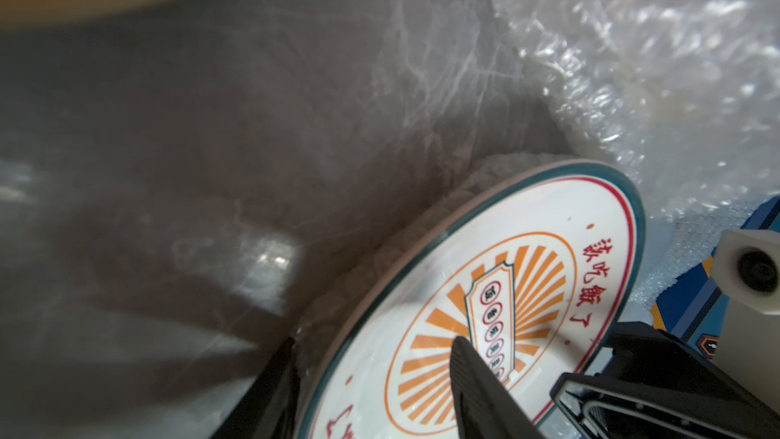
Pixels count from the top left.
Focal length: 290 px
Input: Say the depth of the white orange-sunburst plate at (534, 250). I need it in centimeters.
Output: 11.9
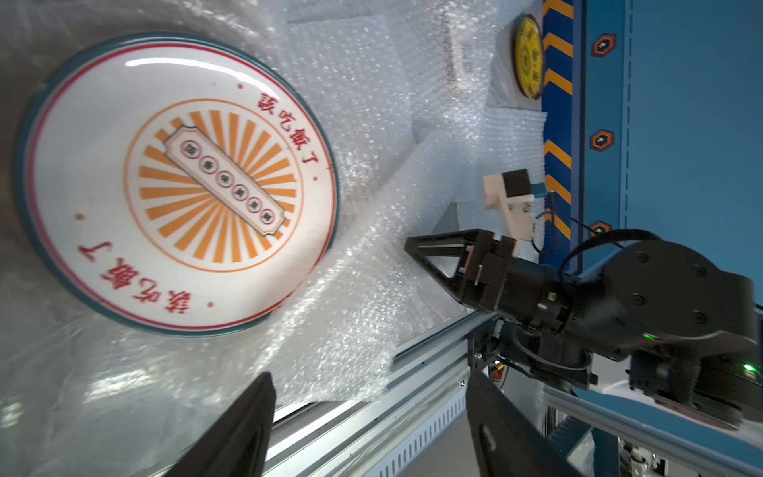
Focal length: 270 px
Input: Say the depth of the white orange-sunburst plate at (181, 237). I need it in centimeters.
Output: 17.6
